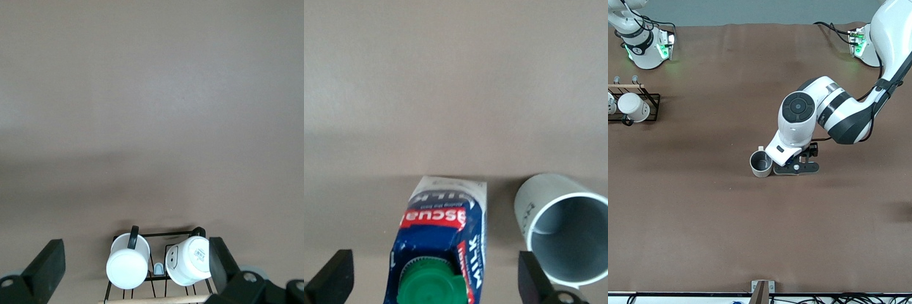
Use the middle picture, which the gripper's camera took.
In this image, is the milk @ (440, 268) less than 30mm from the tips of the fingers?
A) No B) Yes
B) Yes
